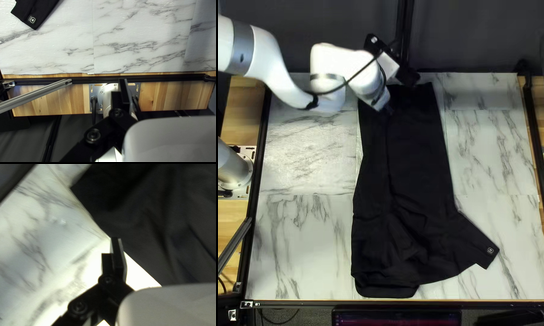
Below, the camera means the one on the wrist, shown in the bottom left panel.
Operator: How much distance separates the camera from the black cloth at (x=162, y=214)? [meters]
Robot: 0.27
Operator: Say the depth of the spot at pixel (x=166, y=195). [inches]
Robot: 10
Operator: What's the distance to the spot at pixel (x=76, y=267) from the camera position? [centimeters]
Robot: 31
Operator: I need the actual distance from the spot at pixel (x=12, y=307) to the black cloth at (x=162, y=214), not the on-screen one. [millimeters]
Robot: 317
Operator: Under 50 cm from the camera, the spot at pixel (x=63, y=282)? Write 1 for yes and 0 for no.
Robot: 1
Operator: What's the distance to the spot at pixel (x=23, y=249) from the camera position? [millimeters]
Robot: 315
